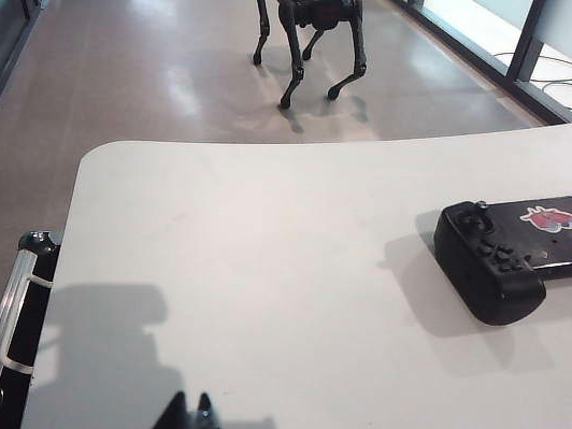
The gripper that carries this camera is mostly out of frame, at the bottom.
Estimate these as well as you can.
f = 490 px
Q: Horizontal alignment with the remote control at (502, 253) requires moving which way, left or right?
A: right
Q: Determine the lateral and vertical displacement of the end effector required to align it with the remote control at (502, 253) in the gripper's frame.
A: 20.5 cm to the right; 12.2 cm down
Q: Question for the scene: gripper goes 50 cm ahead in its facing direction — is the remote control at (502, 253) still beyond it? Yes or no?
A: no
